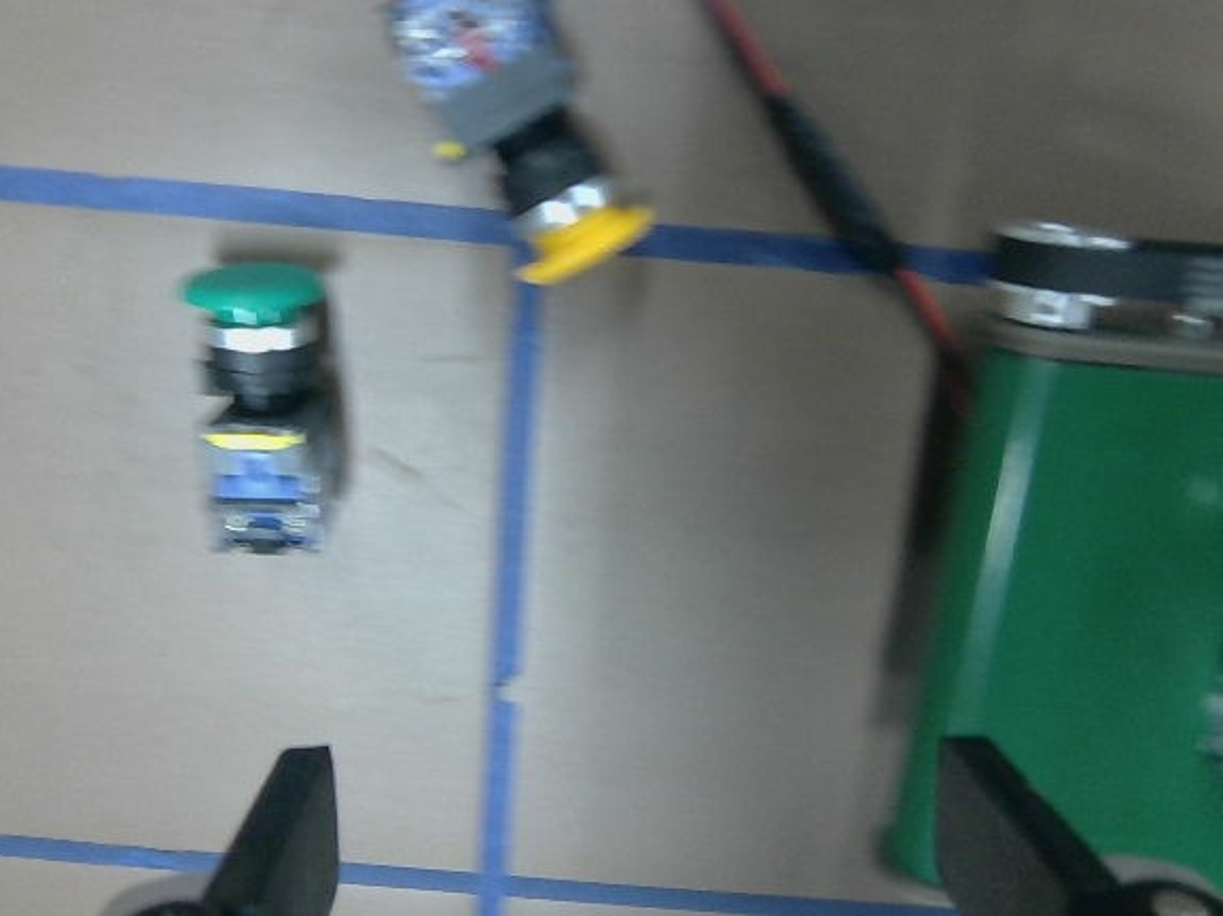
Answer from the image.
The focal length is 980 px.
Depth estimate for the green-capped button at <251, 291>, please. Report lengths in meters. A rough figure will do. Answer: 0.26 meters
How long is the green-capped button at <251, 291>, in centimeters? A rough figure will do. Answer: 4 centimeters
